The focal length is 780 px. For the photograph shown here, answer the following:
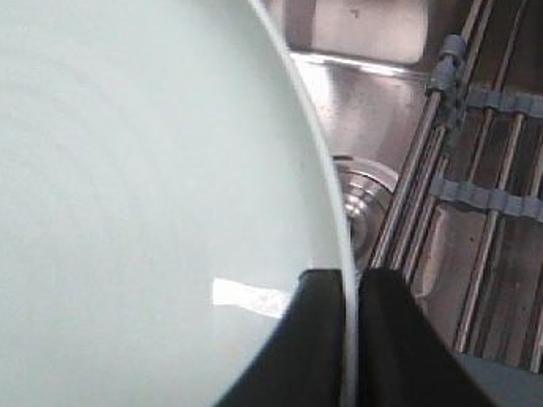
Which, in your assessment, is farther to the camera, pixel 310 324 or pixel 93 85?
pixel 93 85

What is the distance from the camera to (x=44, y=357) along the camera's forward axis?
0.559 feet

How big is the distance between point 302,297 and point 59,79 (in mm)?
91

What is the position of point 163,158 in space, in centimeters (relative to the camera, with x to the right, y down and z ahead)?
(-2.2, -0.9, 16.3)

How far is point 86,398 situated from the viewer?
0.165 metres

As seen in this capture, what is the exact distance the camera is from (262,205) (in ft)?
0.508

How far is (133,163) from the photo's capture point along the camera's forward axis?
16.5 centimetres

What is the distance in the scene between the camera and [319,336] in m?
0.095

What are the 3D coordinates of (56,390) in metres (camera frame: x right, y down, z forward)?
(-0.043, 0.037, 0.168)

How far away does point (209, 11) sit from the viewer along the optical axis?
0.519 feet

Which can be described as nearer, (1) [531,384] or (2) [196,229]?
(2) [196,229]

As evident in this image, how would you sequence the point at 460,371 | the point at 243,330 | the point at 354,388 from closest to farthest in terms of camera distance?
the point at 460,371 < the point at 354,388 < the point at 243,330

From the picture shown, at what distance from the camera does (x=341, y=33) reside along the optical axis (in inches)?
24.57

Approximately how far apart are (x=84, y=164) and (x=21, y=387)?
4.7cm

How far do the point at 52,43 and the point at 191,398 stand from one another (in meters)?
0.081

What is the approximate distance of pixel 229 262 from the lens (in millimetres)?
156

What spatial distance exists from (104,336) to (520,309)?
0.313 metres
